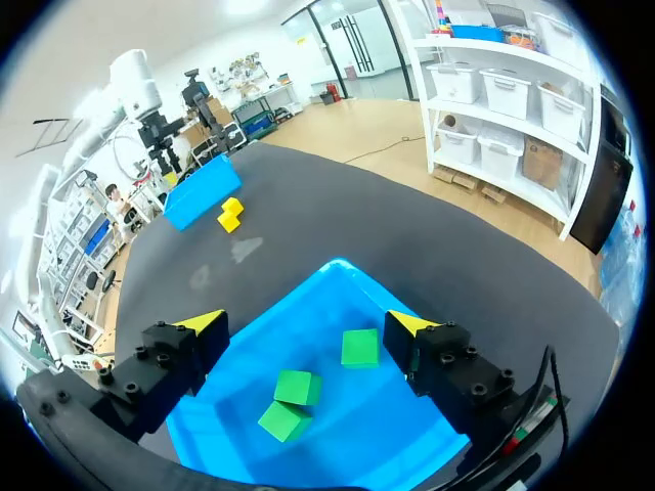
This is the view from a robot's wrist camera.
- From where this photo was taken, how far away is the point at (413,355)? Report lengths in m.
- 0.074 metres
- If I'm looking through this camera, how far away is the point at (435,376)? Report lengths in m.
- 0.055 metres
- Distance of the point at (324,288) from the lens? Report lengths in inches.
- 7.1 inches
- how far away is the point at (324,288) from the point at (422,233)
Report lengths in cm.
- 14.8 centimetres
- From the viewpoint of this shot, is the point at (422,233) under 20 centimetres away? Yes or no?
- No
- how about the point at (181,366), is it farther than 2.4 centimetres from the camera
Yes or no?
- Yes
